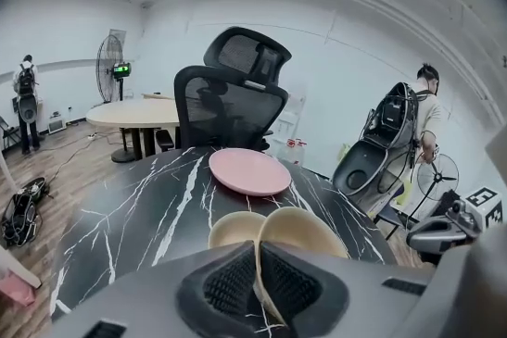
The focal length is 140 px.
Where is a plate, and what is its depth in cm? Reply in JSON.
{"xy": [248, 171], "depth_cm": 43.5}
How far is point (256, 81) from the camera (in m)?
0.447
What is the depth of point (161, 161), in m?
0.373
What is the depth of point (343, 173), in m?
0.850
